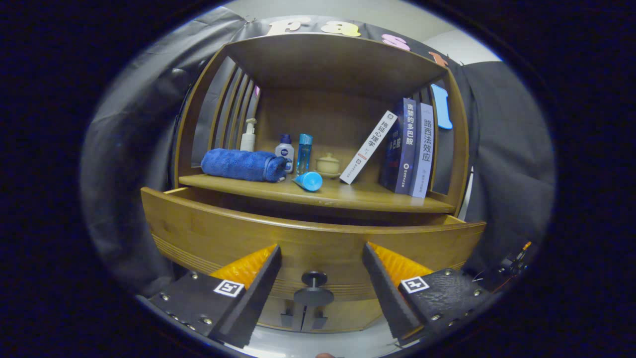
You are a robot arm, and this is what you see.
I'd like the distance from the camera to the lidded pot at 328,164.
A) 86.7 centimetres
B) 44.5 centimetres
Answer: B
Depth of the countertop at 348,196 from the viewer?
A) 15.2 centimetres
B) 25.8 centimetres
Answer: B
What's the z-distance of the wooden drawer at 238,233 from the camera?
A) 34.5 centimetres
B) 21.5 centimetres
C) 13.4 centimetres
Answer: C
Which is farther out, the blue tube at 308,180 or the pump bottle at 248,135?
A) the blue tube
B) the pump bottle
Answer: B
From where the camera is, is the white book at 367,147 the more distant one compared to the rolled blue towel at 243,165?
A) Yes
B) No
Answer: A
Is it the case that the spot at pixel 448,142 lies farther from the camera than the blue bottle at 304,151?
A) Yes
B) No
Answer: A
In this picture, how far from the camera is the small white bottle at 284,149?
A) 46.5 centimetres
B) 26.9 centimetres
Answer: A
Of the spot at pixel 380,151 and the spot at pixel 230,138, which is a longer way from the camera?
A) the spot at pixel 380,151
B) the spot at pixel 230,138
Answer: A
